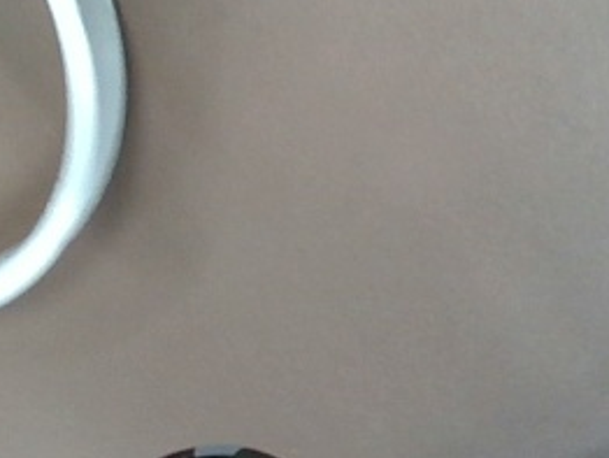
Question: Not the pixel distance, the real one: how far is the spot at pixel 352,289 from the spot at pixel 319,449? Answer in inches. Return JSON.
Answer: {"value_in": 2.5}

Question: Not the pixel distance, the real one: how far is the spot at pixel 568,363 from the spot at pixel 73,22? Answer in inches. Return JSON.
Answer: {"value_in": 7.1}

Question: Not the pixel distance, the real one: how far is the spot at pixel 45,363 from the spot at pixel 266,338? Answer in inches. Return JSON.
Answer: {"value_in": 3.2}

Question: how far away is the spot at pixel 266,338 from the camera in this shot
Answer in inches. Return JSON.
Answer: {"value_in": 11.6}

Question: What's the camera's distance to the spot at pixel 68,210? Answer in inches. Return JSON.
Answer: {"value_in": 10.1}

